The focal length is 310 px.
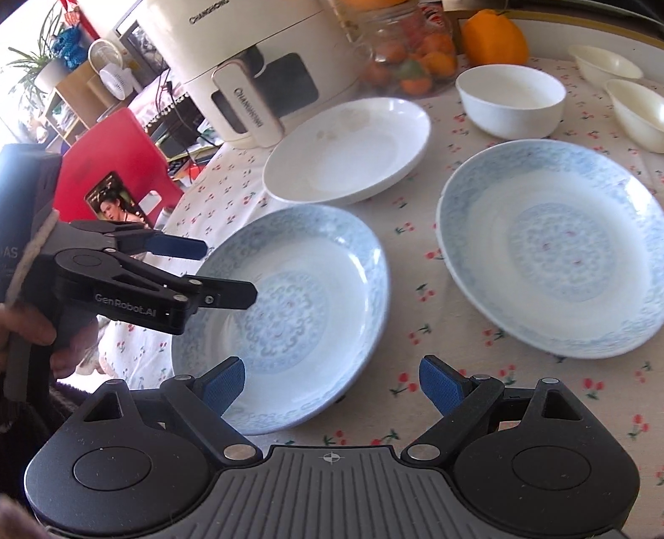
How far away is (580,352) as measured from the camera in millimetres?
118

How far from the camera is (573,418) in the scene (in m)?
0.060

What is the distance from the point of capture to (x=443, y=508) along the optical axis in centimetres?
3.8

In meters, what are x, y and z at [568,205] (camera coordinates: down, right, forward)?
(-0.050, 0.177, 0.183)

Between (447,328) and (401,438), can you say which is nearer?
(401,438)

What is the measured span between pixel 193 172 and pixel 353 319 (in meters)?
1.042

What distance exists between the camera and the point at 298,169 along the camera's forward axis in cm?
33.0

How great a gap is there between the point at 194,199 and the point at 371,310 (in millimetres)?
336

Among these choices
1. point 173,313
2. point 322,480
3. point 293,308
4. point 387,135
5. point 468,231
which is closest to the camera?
point 322,480

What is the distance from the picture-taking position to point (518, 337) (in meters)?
0.131

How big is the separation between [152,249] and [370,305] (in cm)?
18.4

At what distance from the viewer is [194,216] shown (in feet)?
1.259

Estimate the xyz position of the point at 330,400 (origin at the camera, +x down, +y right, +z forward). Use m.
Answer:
(0.067, -0.001, 0.152)

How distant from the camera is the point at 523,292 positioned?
16.9 centimetres

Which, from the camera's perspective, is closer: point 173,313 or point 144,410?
point 144,410

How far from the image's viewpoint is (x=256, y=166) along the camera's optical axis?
388 millimetres

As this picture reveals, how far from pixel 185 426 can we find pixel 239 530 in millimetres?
37

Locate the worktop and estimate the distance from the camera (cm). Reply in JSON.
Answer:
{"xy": [420, 272], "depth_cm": 20.9}
